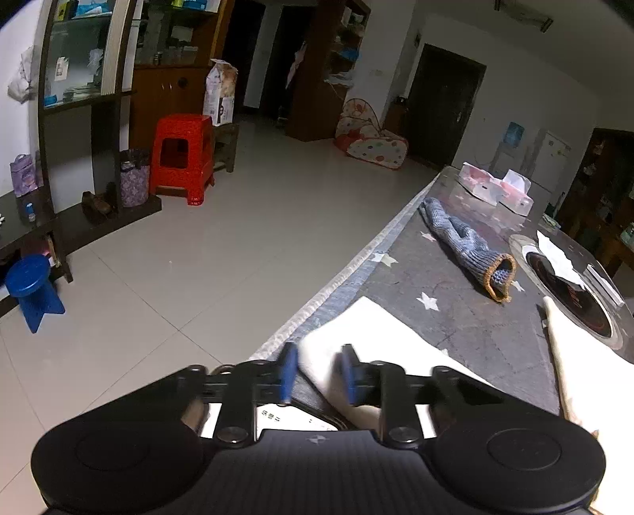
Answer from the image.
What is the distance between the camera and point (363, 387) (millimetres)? Approx. 99 mm
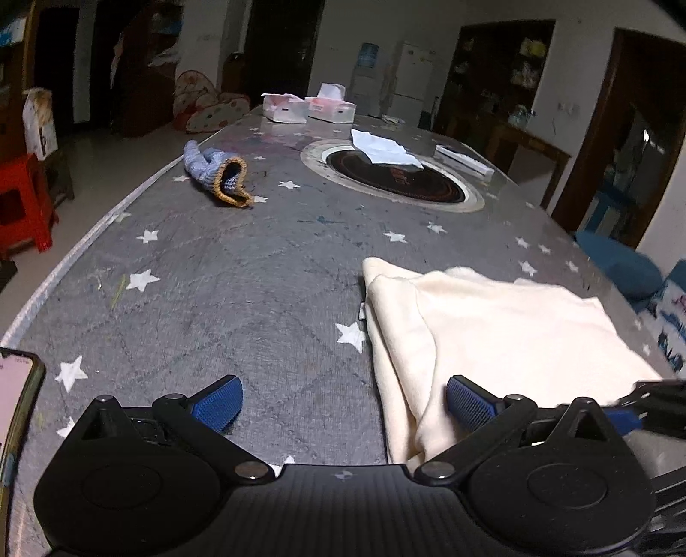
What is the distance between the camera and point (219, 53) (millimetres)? Approx. 2786 mm
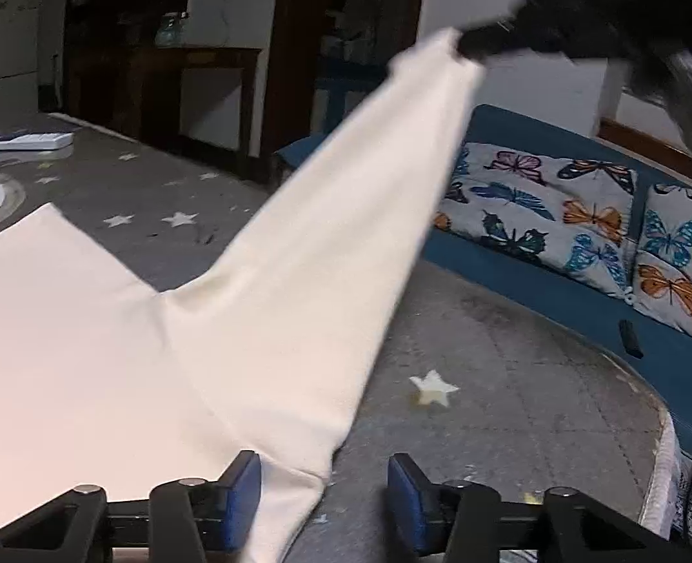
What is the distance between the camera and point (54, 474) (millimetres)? Approx. 139 mm
